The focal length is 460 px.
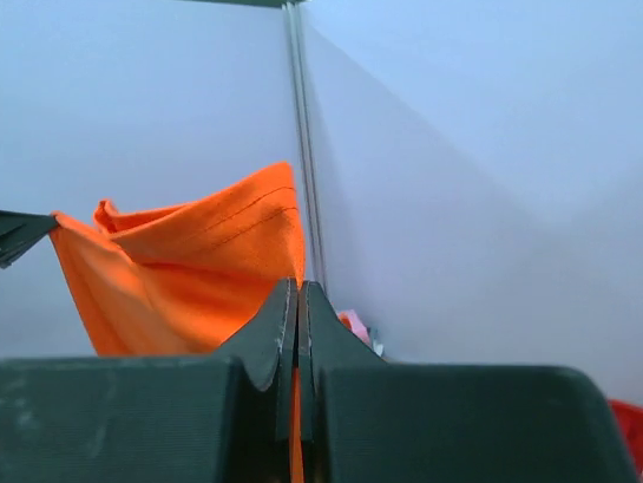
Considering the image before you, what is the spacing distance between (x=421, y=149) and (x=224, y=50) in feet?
1.693

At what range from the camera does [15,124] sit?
80.1 cm

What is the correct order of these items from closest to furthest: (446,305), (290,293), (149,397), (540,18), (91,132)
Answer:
1. (149,397)
2. (290,293)
3. (540,18)
4. (91,132)
5. (446,305)

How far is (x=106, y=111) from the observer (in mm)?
903

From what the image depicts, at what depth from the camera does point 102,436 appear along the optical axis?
0.031m

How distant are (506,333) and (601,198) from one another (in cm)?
34.8

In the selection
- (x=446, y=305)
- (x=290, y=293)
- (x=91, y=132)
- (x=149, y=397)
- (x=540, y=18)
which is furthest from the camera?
(x=446, y=305)

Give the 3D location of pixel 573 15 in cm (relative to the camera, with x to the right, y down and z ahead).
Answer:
(41.0, -36.6, 74.6)

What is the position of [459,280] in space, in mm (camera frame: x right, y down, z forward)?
(309, 87, 1049)

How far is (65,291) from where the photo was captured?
2.876ft

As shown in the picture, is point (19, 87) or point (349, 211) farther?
point (349, 211)

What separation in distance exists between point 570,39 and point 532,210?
0.997 feet

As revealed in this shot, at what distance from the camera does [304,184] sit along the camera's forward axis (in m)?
1.286

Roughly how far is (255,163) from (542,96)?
661 mm

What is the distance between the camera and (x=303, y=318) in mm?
104

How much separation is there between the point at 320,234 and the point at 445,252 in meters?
0.401

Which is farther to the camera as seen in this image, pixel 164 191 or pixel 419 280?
pixel 419 280

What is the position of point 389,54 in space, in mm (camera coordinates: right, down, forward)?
(150, -410, 1007)

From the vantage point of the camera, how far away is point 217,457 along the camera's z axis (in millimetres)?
34

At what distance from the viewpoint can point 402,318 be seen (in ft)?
3.949

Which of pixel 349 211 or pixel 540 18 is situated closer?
pixel 540 18

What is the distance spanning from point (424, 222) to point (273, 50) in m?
0.582

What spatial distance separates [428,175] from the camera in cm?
102.8
